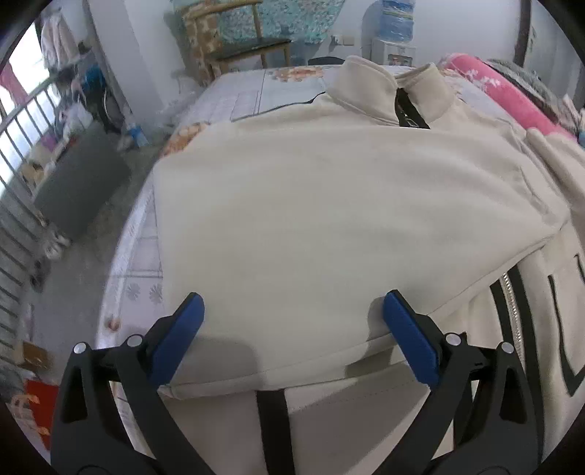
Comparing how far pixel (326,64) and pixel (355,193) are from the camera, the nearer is pixel (355,193).
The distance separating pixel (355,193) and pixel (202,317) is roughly 0.12 m.
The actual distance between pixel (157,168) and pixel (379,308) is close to 0.21 m.
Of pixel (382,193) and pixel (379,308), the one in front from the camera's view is pixel (379,308).
